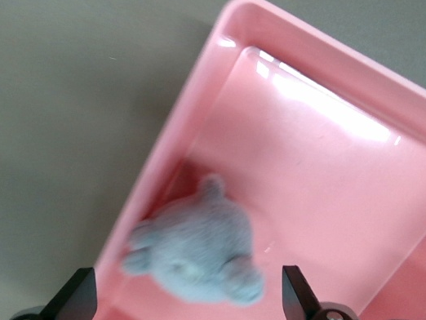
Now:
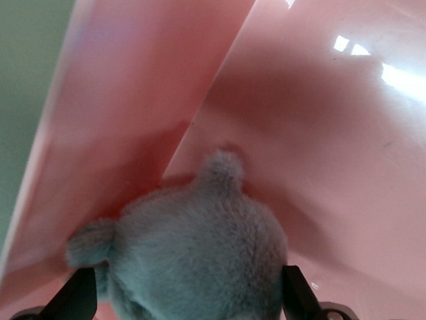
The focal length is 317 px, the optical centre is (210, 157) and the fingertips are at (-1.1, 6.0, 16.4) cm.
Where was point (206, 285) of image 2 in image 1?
[215, 246]
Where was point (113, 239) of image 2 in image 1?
[154, 231]
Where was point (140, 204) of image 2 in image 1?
[165, 210]
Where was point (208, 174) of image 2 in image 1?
[206, 187]
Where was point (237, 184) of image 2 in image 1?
[223, 192]
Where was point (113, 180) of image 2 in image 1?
[149, 197]
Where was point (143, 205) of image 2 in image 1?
[167, 210]
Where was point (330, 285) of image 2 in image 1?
[276, 247]
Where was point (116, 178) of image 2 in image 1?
[150, 196]
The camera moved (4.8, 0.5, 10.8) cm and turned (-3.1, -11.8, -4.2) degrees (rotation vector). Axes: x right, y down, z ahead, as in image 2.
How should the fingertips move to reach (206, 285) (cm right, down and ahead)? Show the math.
Match in image 1: (215, 246)
Lens distortion: small
Corrected for the turn = (215, 246) rotated by (3.1, 11.8, 4.2) degrees = (275, 232)
Disparity in x = 275 - 206 = 69 px
Pixels from centre = 275 - 210 = 65 px
Depth = (focal length × move right - pixels from centre × move ahead) / disparity = (317 × 4.8 - 65 × 10.8) / 69 = (1521.6 - 702) / 69 = 819.6 / 69 = 11.9 cm
Right of the camera = (x - centre x) × depth / focal length = (206 - 210) × 11.9 / 317 = -0.2 cm
Down from the camera = (y - centre y) × depth / focal length = (285 - 157) × 11.9 / 317 = 4.8 cm
Offset = (right, down, depth) - fingertips = (-0.2, 4.8, 11.9) - (-1.1, 6.0, 16.4) = (0.9, -1.2, -4.5) cm
Would the fingertips close on that exact spot? maybe
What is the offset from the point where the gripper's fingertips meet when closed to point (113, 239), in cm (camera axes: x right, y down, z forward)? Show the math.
Match in image 1: (154, 231)
Lens distortion: small
Corrected for the turn = (154, 231) rotated by (3.1, 11.8, 4.2) degrees = (216, 210)
Disparity in x = 216 - 113 = 103 px
Pixels from centre = 216 - 210 = 6 px
Depth = (focal length × move right - pixels from centre × move ahead) / disparity = (317 × 4.8 - 6 × 10.8) / 103 = (1521.6 - 64.8) / 103 = 1456.8 / 103 = 14.1 cm
Right of the camera = (x - centre x) × depth / focal length = (113 - 210) × 14.1 / 317 = -4.3 cm
Down from the camera = (y - centre y) × depth / focal length = (239 - 157) × 14.1 / 317 = 3.6 cm
Offset = (right, down, depth) - fingertips = (-4.3, 3.6, 14.1) - (-1.1, 6.0, 16.4) = (-3.2, -2.4, -2.3) cm
Would the fingertips close on that exact spot? no
